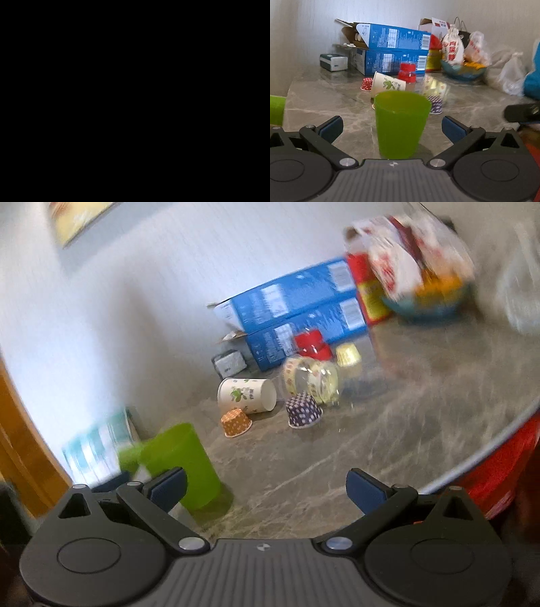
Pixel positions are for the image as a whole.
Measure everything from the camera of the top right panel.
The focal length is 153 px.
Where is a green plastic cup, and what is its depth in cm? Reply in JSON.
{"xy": [401, 124], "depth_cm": 16.1}
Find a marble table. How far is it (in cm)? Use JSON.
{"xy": [326, 101], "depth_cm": 34.0}
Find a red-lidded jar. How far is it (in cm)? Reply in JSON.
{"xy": [407, 74], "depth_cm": 52.7}
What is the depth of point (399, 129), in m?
0.164
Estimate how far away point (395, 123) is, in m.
0.161
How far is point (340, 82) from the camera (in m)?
0.487
